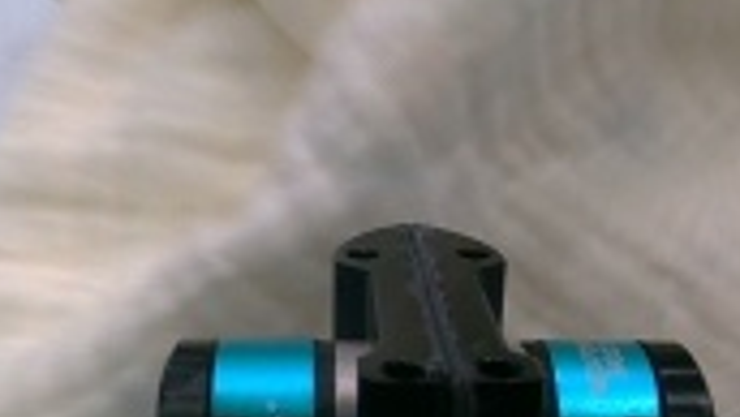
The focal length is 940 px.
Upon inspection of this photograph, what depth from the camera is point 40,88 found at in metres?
0.194

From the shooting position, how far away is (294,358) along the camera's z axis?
87 mm

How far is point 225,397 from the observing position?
0.084m

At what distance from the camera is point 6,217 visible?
0.580 feet

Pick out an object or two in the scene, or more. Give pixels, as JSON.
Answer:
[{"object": "cloth", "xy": [608, 70]}]
